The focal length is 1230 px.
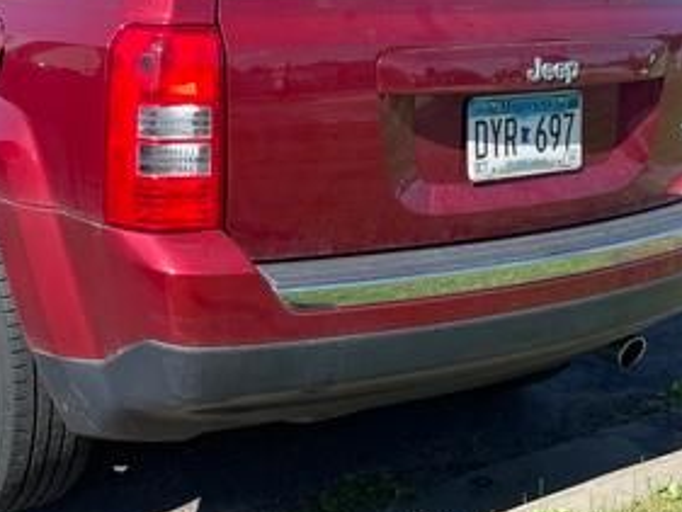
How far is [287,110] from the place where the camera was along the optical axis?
2.58 meters

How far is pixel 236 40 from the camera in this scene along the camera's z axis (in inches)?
99.2

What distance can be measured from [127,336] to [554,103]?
1.22m

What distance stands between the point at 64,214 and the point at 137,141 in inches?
11.4

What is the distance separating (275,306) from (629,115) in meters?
1.23

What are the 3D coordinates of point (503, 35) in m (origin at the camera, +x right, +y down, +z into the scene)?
(0.38, -0.52, 2.92)

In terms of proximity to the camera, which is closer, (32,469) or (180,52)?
(180,52)

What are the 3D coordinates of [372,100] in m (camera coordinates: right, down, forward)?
(0.07, -0.34, 2.71)

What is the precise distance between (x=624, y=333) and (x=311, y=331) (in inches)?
40.9

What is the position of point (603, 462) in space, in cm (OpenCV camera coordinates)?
(80, 64, 399)

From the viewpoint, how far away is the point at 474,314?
291 cm

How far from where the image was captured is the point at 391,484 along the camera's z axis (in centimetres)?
375

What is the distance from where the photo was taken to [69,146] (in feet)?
8.54

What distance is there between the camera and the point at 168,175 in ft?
8.20

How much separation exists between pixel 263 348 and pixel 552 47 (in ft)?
3.41

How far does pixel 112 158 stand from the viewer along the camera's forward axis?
2.51 m

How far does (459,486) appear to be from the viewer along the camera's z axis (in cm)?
378

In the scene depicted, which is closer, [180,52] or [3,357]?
[180,52]

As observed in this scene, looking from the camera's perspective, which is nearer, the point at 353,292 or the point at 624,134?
the point at 353,292

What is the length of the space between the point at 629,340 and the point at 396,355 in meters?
1.08

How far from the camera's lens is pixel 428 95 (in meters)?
2.81
